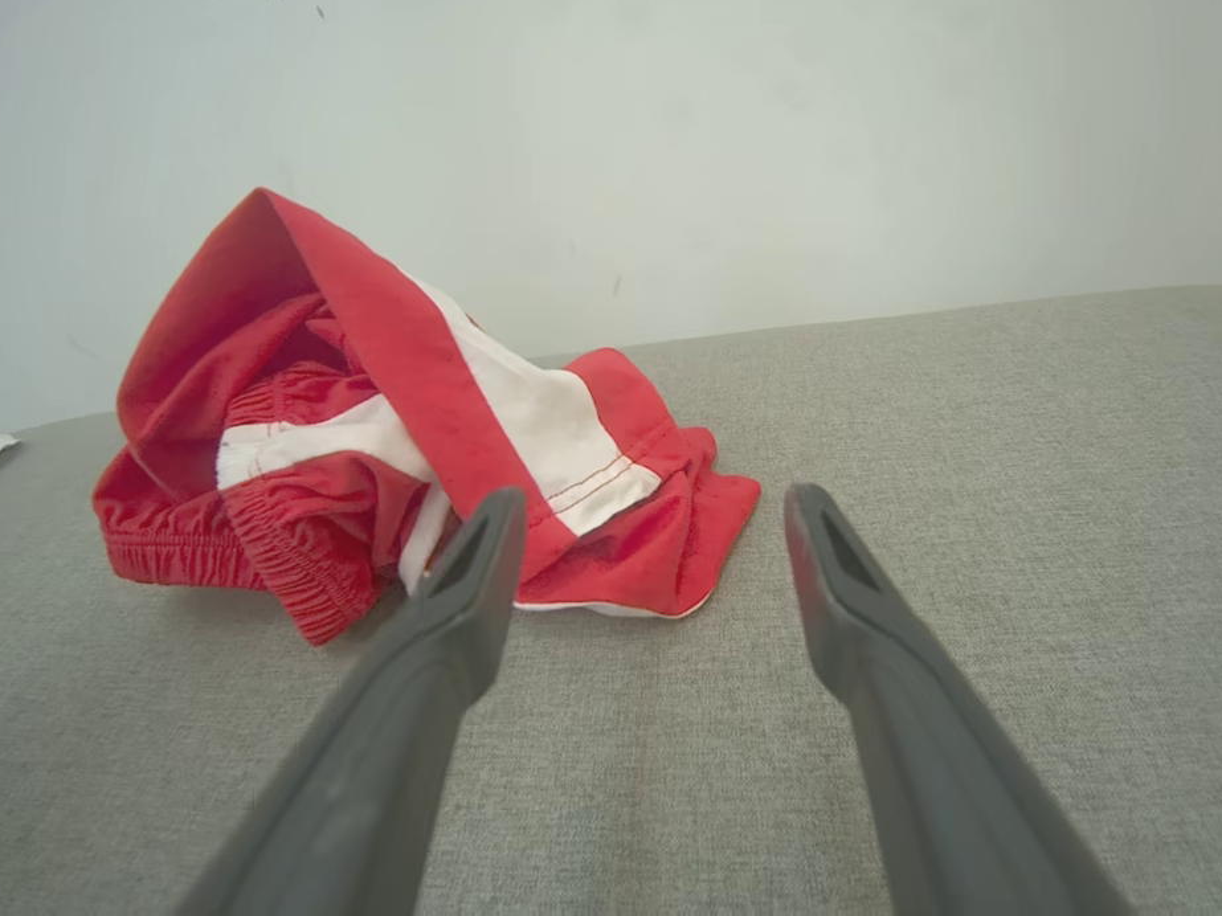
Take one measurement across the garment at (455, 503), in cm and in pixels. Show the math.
Actual size ~ 19.8 cm
Edges: (135, 355), (689, 611)
Apparent size = sqrt((689 - 135)**2 + (611 - 355)**2) = 610 px
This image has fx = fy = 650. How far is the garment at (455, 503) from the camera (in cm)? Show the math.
Depth = focal length * actual size / apparent size = 650 * 19.8 / 610 = 21.1 cm
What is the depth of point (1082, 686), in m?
0.18
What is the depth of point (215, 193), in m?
0.58
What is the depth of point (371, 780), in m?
0.06
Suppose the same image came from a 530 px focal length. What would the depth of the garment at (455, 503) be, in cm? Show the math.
Depth = focal length * actual size / apparent size = 530 * 19.8 / 610 = 17.2 cm
